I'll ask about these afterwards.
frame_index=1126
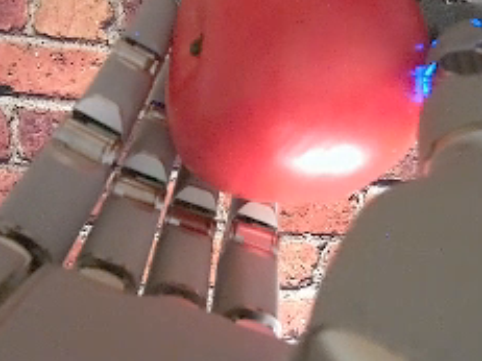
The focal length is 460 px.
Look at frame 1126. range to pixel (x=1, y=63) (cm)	52
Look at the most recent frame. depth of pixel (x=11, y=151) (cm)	53
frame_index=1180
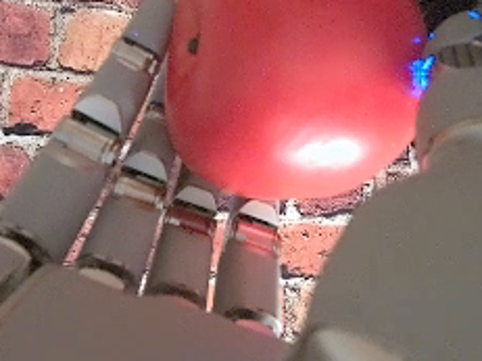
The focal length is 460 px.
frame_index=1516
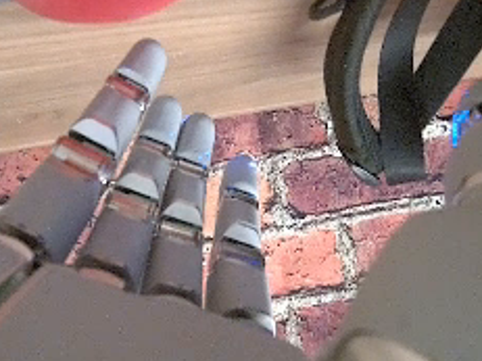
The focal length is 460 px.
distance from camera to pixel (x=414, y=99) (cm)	30
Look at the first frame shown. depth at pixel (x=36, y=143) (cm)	54
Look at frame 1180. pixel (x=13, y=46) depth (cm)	49
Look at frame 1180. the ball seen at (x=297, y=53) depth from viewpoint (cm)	11
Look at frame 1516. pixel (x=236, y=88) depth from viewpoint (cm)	40
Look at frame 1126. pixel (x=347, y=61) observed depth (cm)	11
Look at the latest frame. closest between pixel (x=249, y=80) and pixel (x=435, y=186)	pixel (x=249, y=80)
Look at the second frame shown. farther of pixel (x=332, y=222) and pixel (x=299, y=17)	pixel (x=332, y=222)
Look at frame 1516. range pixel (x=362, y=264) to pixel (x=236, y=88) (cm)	21
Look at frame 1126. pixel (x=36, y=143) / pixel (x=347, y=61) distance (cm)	51
